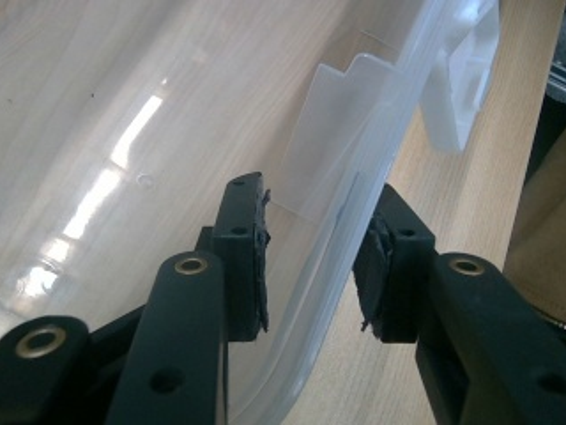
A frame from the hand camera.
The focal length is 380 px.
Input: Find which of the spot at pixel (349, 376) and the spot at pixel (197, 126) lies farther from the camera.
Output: spot at pixel (197, 126)
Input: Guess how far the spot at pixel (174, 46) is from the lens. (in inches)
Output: 7.8
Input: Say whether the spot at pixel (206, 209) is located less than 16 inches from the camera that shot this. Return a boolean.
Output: True
